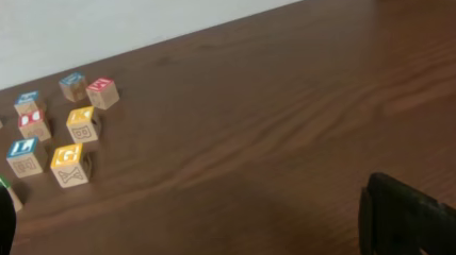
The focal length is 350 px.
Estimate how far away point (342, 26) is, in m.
0.553
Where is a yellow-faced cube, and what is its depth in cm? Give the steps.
Location: (70, 164)
Endpoints: (66, 145), (75, 184)
Span in pixels = √((75 − 66)² + (184 − 145)²) = 40 px
True span ≈ 4.1 cm
Distance = focal length × true span ÷ span in pixels = 350 × 4.1 ÷ 40 = 35.9 cm
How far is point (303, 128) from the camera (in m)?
0.366
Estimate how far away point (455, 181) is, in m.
0.274
